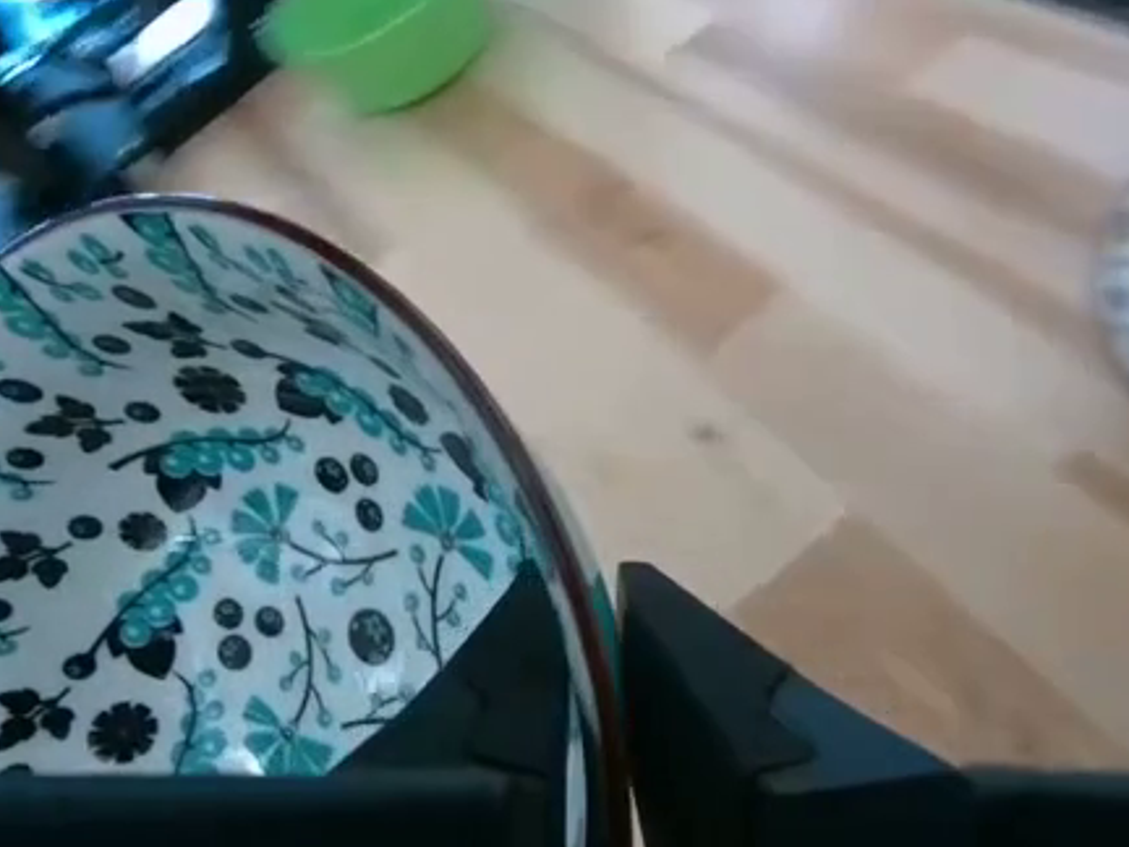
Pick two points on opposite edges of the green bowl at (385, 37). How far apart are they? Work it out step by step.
Actual span ≈ 11.2 cm
Edge pixels: (267, 47), (482, 47)
Apparent span = 482 - 267 = 215 px
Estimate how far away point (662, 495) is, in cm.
26.3
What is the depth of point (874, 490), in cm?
23.7
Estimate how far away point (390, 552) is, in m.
0.136
